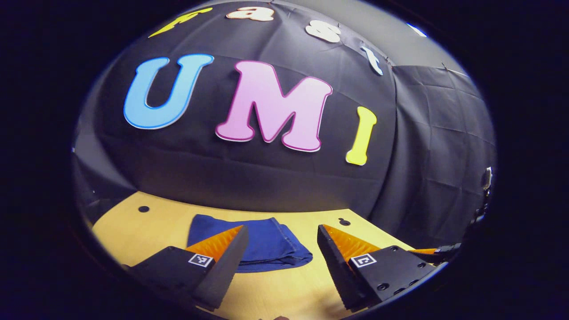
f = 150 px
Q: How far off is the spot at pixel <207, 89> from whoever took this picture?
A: 0.322 m
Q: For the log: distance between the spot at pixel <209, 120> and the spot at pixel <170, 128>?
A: 0.133 m
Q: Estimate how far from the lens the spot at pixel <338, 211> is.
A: 0.665 m
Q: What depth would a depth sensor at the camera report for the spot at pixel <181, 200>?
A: 0.412 m
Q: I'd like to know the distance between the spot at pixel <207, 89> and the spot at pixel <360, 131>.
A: 0.614 m
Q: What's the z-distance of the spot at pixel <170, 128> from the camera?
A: 0.318 m
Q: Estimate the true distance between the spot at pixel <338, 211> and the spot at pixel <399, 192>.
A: 0.437 m
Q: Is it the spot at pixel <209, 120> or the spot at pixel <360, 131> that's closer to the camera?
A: The spot at pixel <209, 120>
